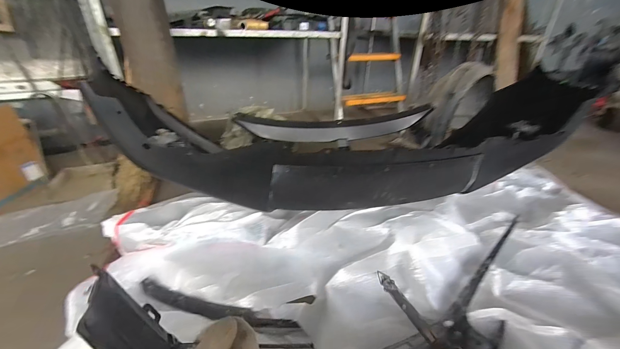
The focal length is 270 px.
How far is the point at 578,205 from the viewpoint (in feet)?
4.351

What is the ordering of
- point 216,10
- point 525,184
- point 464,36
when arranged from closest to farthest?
1. point 525,184
2. point 216,10
3. point 464,36

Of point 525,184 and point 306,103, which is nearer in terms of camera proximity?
point 525,184

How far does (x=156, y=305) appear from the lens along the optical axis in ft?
2.864

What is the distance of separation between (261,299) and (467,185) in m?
0.921

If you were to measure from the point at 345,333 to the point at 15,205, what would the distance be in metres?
1.679

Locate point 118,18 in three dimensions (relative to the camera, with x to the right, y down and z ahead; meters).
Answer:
(-0.825, -0.675, 1.156)

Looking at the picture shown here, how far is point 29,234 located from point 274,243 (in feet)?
3.433

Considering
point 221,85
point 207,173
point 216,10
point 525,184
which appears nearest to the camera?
point 207,173

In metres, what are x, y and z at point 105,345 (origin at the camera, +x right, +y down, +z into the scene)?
(-0.135, 0.113, 0.177)

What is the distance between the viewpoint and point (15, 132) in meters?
1.340

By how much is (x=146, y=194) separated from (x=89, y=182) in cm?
41.5

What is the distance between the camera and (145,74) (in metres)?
1.264

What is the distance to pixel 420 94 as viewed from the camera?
228.6 centimetres

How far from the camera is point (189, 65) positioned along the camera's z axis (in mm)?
2279

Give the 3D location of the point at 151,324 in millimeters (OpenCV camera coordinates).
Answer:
(-124, 118, 210)

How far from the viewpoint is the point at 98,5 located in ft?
4.501

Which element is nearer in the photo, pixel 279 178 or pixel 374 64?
pixel 279 178

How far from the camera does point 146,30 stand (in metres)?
1.183

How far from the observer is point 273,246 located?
1090 millimetres

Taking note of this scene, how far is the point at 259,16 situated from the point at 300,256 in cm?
159.3

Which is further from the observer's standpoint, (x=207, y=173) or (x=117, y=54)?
(x=117, y=54)

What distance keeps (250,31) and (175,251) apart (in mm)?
1344
